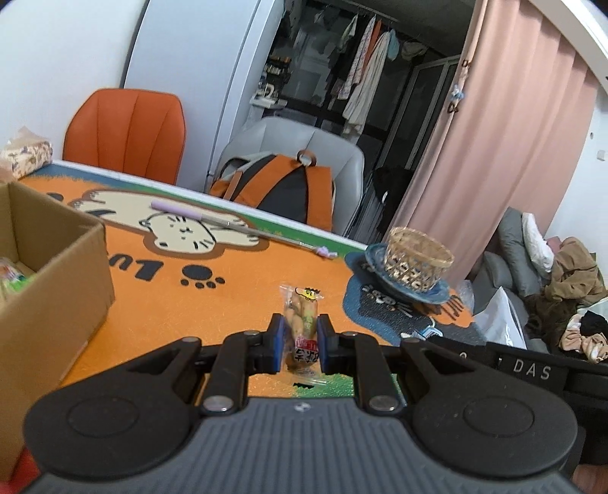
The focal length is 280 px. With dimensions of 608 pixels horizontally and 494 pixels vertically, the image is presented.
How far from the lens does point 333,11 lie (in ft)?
6.151

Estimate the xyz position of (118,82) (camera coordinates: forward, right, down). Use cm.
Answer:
(83.8, -77.0, -71.8)

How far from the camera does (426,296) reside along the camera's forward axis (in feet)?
1.308

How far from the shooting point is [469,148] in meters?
1.408

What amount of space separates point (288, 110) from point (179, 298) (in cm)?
313.8

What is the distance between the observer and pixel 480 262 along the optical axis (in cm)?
184.5

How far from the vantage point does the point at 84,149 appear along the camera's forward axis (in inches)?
29.10

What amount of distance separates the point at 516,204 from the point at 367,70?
1.667m

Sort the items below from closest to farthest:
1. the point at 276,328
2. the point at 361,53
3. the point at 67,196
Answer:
the point at 276,328 → the point at 67,196 → the point at 361,53

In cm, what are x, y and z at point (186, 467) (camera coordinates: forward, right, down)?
(3.8, -2.1, 3.9)

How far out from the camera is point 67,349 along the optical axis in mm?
141

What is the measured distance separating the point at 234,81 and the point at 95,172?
2.229ft

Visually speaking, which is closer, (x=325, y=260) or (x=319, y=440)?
(x=319, y=440)

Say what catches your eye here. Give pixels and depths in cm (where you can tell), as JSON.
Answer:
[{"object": "cardboard box", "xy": [49, 274]}, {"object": "clear snack packet", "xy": [302, 323]}, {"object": "tabletop", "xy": [228, 304], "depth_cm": 29.8}]

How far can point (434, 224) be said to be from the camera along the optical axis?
1652mm

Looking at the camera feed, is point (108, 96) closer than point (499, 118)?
Yes

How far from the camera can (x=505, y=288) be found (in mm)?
1563

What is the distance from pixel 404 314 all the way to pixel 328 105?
3085 millimetres
